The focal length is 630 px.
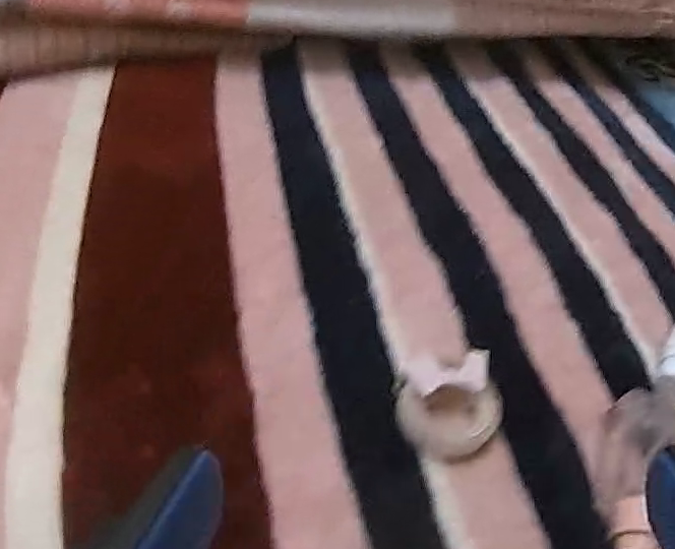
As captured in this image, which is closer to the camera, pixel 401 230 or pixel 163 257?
pixel 163 257

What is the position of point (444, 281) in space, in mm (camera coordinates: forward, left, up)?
(315, -54, -3)

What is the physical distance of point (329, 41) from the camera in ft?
1.617

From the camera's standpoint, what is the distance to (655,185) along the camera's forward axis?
0.428m

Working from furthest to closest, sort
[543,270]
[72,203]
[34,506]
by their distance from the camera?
[543,270]
[72,203]
[34,506]

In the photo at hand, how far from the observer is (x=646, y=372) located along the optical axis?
0.292 meters

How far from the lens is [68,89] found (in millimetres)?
375

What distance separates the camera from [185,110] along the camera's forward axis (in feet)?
1.257

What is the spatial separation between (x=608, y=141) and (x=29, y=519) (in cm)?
46.9

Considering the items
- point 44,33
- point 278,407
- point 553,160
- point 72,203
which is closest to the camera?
point 278,407

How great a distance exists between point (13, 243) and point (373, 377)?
185 millimetres

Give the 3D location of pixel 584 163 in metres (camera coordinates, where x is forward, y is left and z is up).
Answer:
(0.430, -0.180, 0.083)

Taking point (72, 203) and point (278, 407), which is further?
point (72, 203)

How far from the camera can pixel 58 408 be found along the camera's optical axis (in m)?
0.224

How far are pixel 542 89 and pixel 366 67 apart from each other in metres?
0.159

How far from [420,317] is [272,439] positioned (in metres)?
0.098

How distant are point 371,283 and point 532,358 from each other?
0.086 m

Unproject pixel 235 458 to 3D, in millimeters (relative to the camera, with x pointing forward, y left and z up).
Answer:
(225, 40, -68)

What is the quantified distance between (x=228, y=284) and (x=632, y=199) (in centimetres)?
29.2

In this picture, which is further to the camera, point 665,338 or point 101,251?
point 665,338

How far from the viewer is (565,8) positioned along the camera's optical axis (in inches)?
18.84

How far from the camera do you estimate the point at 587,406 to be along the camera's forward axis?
27.1cm

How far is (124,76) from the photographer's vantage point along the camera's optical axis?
1.305 ft
